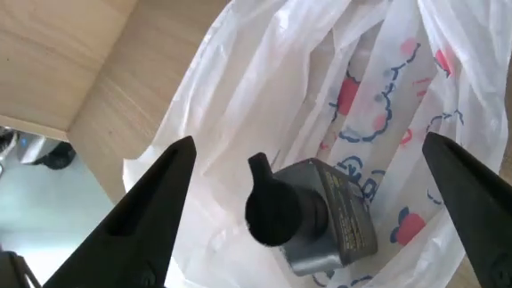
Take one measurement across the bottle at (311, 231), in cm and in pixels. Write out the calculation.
Real size ≈ 6.0 cm
Endpoints: (298, 163), (319, 271)
Apparent size = sqrt((319 - 298)^2 + (271 - 163)^2) = 110 px
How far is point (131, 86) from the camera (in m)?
0.46
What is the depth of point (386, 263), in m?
0.23
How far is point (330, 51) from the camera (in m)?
0.28
